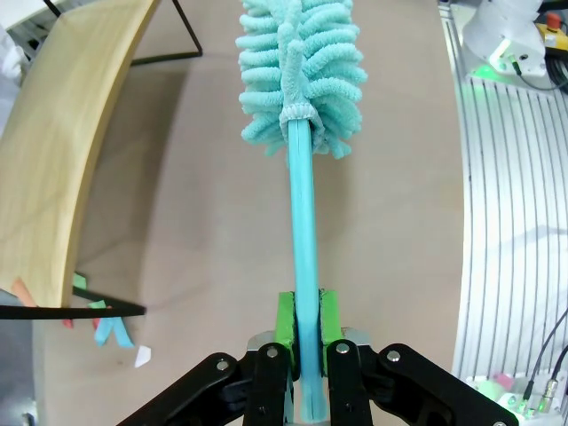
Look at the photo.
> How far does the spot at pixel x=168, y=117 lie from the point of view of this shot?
Approx. 17.6 in
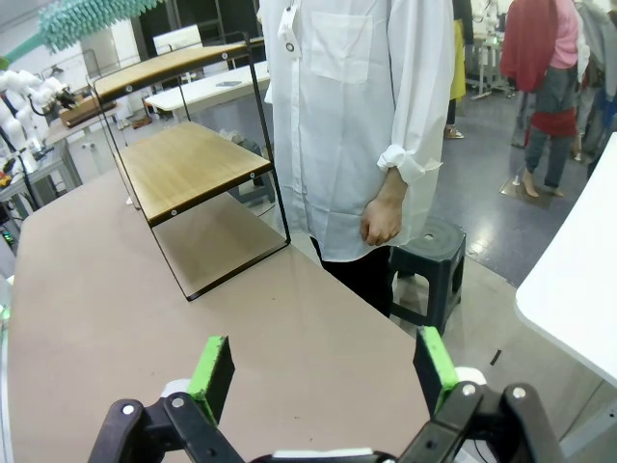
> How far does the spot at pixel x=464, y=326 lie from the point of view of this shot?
Approx. 53.5 in
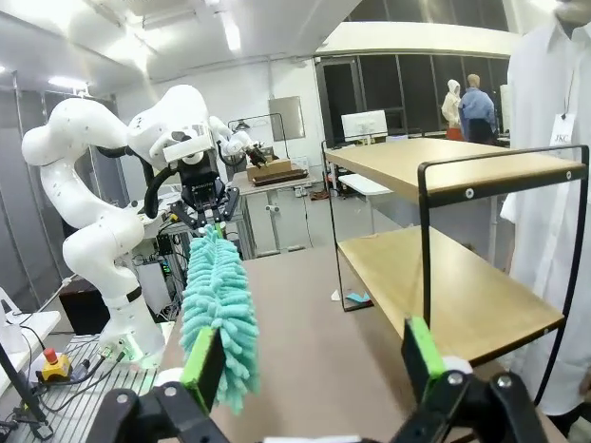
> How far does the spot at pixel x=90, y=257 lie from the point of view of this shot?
Approx. 28.5 in
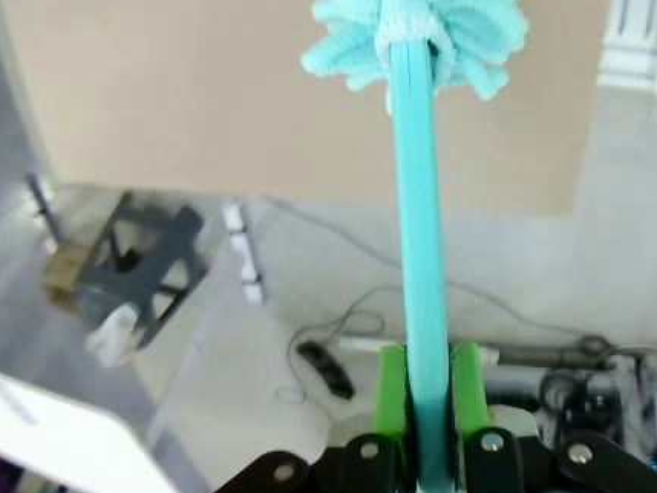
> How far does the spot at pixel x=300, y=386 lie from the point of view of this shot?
Approx. 93.6 in
